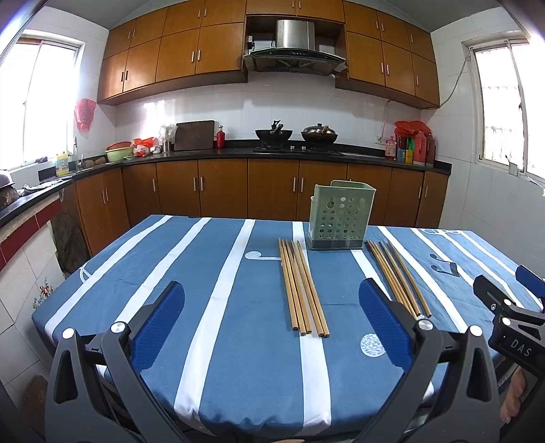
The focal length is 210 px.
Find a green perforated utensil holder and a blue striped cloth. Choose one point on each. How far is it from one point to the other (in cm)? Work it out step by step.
Green perforated utensil holder: pixel (341, 207), depth ≈ 41.6 cm
Blue striped cloth: pixel (231, 365), depth ≈ 19.1 cm
Gap in the image plane ≈ 26.7 cm
Depth gap = 41.6 − 19.1 = 22.5 cm
Straight-line distance = √(gap in the image plane² + depth gap²) = √(26.7² + 22.5²) = 34.9 cm
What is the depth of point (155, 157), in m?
1.513
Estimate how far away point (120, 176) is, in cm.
146.7
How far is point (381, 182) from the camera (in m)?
1.553
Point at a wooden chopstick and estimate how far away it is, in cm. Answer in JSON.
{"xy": [421, 297], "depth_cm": 28.0}
